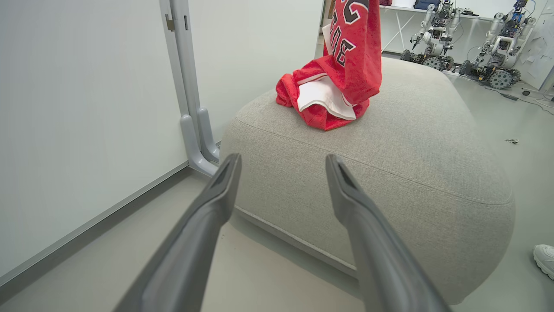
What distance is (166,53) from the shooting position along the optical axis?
0.537 metres

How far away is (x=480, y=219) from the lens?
285 millimetres

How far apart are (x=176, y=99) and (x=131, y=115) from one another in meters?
0.132

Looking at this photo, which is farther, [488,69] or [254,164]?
[488,69]

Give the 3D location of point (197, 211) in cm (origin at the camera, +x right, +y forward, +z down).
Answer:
(-2.7, 7.1, 2.1)

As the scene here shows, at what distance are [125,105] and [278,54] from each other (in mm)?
711

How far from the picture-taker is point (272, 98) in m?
0.499

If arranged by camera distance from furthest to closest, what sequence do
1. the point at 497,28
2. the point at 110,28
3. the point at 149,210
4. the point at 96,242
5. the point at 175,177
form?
the point at 497,28 > the point at 175,177 > the point at 149,210 > the point at 96,242 > the point at 110,28

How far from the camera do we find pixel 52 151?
0.388 meters

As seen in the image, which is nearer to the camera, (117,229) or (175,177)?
(117,229)

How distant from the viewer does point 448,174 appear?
314 millimetres

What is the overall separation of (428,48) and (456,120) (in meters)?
2.936

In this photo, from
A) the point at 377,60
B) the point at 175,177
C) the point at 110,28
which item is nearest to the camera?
the point at 377,60

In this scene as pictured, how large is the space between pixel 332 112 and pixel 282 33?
75.9cm

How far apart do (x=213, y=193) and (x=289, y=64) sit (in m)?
1.148

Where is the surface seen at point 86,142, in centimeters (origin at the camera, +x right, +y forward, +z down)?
(-41.3, 43.8, -1.2)

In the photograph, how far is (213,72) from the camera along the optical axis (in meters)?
0.693

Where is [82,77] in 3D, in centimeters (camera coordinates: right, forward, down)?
(-38.5, 39.8, -14.0)

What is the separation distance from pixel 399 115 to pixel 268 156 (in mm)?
281

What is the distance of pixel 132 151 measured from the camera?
1.760ft

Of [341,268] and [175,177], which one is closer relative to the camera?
[341,268]

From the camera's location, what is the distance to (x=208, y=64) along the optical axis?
0.664 meters

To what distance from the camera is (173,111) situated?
1.996 feet
